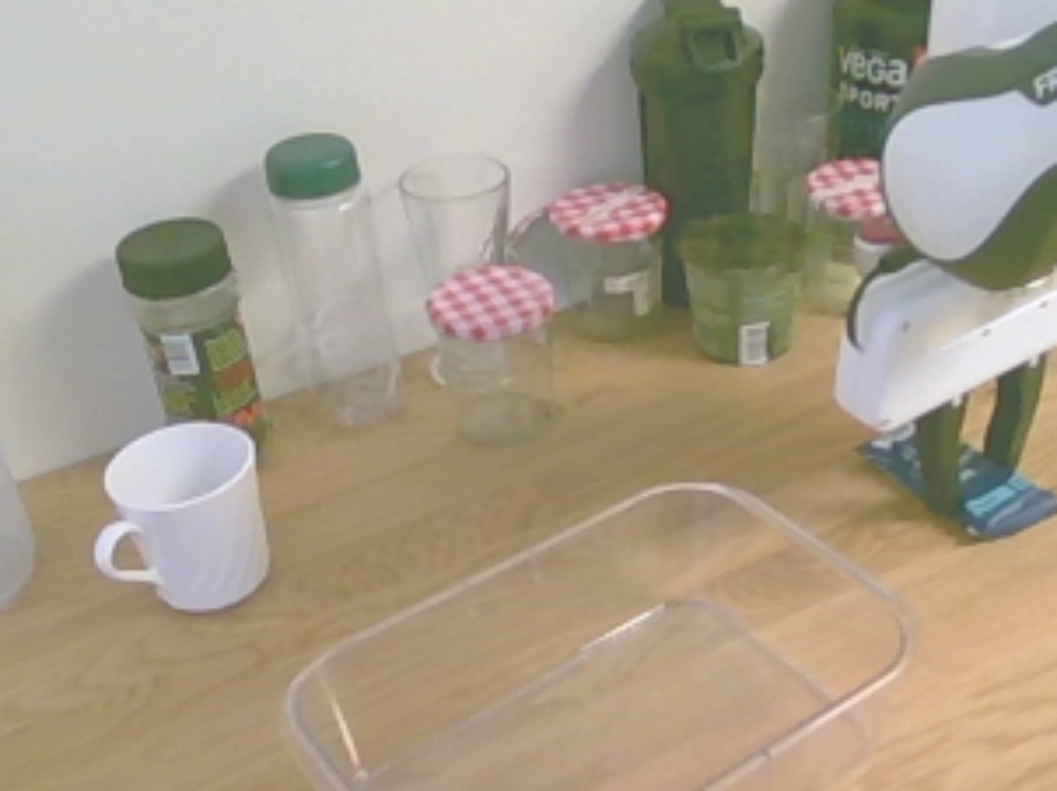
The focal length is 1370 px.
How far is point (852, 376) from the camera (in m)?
0.71
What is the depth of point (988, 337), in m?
0.73
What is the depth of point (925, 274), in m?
0.70
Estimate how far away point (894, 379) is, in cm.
70.3
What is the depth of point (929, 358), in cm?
71.1
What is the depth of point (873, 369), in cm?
69.8
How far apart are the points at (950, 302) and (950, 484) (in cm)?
13.3
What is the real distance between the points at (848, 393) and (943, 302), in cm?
6.7
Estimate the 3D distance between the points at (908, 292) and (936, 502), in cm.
15.9
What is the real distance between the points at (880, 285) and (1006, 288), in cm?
12.3
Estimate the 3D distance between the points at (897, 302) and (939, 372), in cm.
5.5
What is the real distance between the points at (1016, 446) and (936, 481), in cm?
6.3
